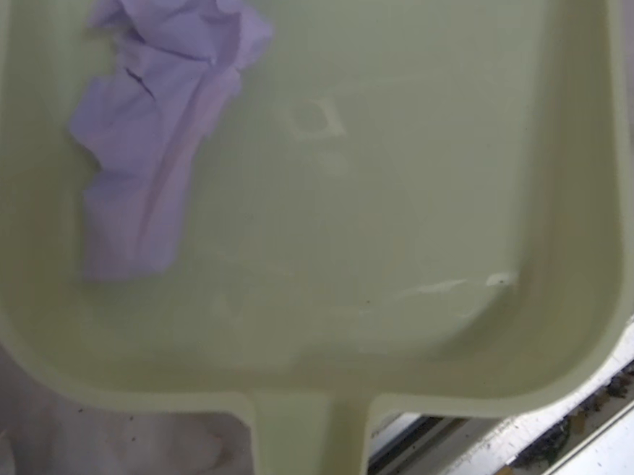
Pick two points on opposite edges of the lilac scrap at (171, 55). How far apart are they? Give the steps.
Physical size ~ 3.7 cm
Endpoints: (90, 19), (241, 86)
Size in pixels = sqrt((241 - 90)**2 + (86 - 19)**2) = 165 px
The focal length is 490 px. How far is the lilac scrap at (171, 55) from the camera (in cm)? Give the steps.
Distance = focal length * physical size / size in pixels = 490 * 3.7 / 165 = 11.0 cm
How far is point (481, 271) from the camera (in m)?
0.111
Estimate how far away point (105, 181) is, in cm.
10.6
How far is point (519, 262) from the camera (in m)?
0.111
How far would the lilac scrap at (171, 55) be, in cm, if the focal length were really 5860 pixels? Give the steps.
Distance = focal length * physical size / size in pixels = 5860 * 3.7 / 165 = 131.4 cm
